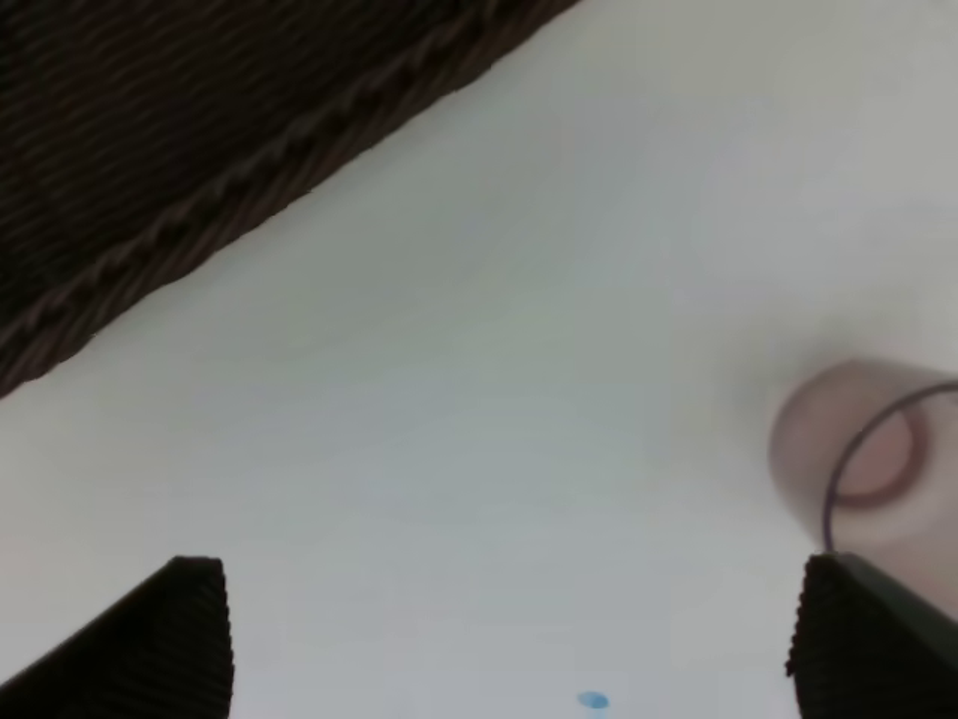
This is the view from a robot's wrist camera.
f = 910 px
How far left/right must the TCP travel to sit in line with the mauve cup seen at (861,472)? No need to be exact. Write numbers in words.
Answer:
right by one hundred twenty-five millimetres
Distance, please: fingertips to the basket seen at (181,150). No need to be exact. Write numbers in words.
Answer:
two hundred forty-nine millimetres
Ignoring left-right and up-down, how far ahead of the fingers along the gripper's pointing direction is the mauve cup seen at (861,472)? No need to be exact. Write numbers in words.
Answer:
one hundred seventy-one millimetres
